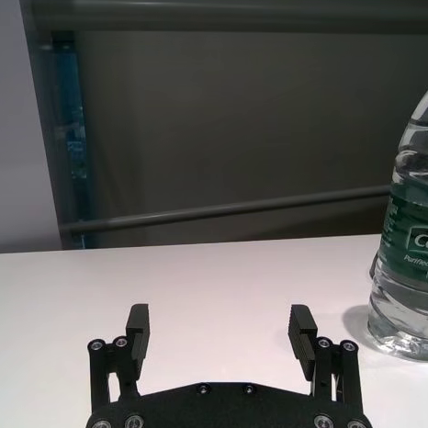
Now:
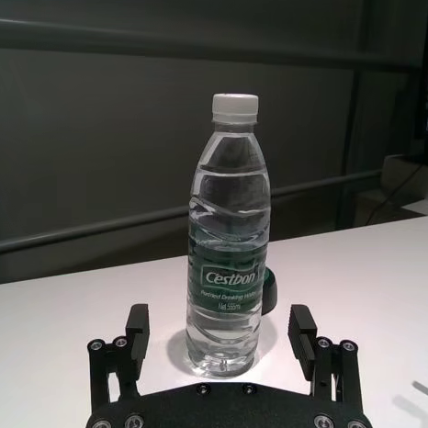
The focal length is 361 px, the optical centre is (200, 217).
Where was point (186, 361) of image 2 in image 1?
[368, 337]
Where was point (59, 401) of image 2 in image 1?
[240, 353]
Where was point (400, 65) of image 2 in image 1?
out of view
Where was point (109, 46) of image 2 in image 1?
[264, 22]
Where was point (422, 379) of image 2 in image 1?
out of view
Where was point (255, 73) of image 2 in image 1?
[411, 48]
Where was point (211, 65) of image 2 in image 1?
[361, 42]
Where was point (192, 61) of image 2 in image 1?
[340, 39]
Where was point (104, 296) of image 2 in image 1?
[263, 264]
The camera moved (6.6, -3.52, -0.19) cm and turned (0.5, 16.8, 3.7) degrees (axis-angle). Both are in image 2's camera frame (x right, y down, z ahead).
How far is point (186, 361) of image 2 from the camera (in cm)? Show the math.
In image 1: (368, 337)
Lens distortion: small
With the camera's turn undone = (368, 337) rotated by (-0.5, -16.8, -3.7) degrees = (259, 323)
Shift in x = 259 - 186 = 73 px
Pixels from centre = 259 - 200 = 59 px
Depth = (focal length * move right - pixels from centre * move ahead) / shift = (361 * 6.6 - 59 * (-0.19)) / 73 = (2382.6 - (-11.21)) / 73 = 2393.81 / 73 = 32.8 cm
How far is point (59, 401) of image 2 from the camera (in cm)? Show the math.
In image 1: (240, 353)
Lens distortion: small
With the camera's turn undone = (240, 353) rotated by (-0.5, -16.8, -3.7) degrees = (142, 358)
Shift in x = 142 - 59 = 83 px
Pixels from centre = 142 - 200 = -58 px
Depth = (focal length * move right - pixels from centre * move ahead) / shift = (361 * 6.6 - (-58) * (-0.19)) / 83 = (2382.6 - 11.02) / 83 = 2371.58 / 83 = 28.6 cm
